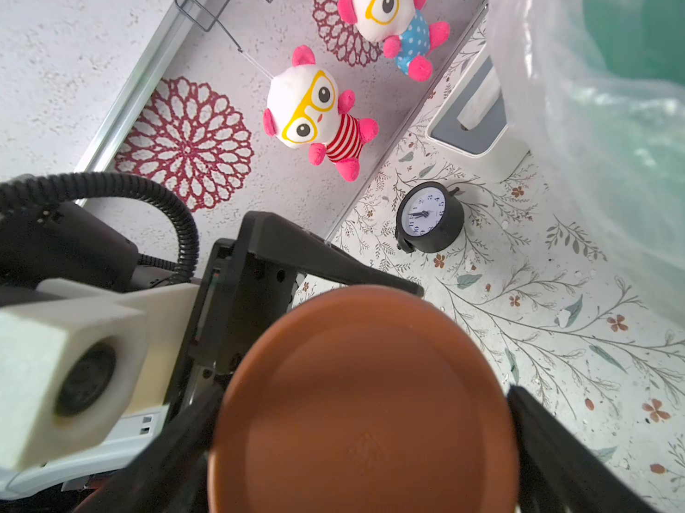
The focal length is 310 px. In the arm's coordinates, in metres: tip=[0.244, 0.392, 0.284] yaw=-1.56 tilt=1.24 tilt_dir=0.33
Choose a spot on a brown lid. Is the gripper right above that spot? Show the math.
Brown lid: at (362, 405)
Spot straight below the gripper: (367, 406)
Offset right in the picture: about 0.015 m
Offset up in the picture: about -0.004 m
Picture right, in the arm's axes = (cos(yaw), sin(yaw)) = (cos(-1.56), sin(-1.56)) = (0.011, -1.000)
Picture up, in the arm's axes = (-sin(yaw), cos(yaw)) = (1.000, 0.011)
Move = offset right * picture right + offset up * picture up = 0.015 * (0.011, -1.000) + (-0.004) * (1.000, 0.011) = (-0.004, -0.015) m
Target = tip + move = (0.244, 0.392) + (-0.004, -0.015) = (0.240, 0.377) m
Distance to move = sqrt((-0.004)^2 + (-0.015)^2) = 0.016 m
Lined up (within 0.02 m)? 0.016 < 0.02, so yes
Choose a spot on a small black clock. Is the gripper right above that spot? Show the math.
Small black clock: at (429, 217)
Spot straight below the gripper: (367, 406)
Offset right in the picture: about -0.083 m (measured in the arm's xy plane; from this camera angle, the point appears right of the landing spot)
Offset up in the picture: about 0.248 m
Picture right, in the arm's axes = (cos(yaw), sin(yaw)) = (cos(-1.56), sin(-1.56)) = (0.011, -1.000)
Picture up, in the arm's axes = (-sin(yaw), cos(yaw)) = (1.000, 0.011)
Move = offset right * picture right + offset up * picture up = -0.083 * (0.011, -1.000) + 0.248 * (1.000, 0.011) = (0.247, 0.086) m
Target = tip + move = (0.244, 0.392) + (0.247, 0.086) = (0.491, 0.478) m
Distance to move = sqrt(0.247^2 + 0.086^2) = 0.262 m
Lined up (within 0.02 m)? 0.262 >= 0.02, so no
